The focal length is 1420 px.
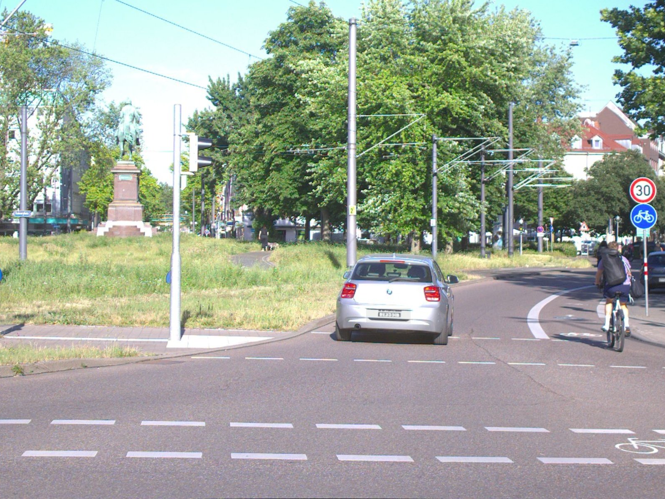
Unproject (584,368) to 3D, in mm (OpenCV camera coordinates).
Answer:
(3362, 1566, 19009)

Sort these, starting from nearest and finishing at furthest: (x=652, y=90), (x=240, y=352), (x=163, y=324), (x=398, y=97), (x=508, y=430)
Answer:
(x=508, y=430) < (x=240, y=352) < (x=163, y=324) < (x=652, y=90) < (x=398, y=97)

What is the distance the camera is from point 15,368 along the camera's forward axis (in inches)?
613

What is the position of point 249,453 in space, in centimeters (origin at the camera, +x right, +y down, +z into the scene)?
(-59, 143, 1010)

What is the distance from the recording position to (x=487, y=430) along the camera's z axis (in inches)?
464

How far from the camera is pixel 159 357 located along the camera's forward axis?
18.3 m

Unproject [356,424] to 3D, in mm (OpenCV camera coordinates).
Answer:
(204, 1446, 11872)

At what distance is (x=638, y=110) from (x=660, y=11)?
172 inches

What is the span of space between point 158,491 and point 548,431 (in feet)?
14.4

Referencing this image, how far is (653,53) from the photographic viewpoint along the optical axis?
137 feet

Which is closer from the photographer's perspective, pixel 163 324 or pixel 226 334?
pixel 226 334

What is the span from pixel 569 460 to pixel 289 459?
6.51 feet

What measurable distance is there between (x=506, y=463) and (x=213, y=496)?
2.55 metres

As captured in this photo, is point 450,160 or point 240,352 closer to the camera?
point 240,352

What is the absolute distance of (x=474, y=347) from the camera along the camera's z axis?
22278mm

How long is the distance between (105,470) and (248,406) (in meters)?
4.03

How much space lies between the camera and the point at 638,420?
12.8m

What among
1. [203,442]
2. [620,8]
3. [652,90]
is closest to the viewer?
[203,442]

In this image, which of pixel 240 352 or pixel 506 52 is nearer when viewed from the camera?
pixel 240 352

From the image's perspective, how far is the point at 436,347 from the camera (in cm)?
2199

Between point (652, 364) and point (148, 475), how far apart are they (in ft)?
41.0

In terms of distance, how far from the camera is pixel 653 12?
1793 inches

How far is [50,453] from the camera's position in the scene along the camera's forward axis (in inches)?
385
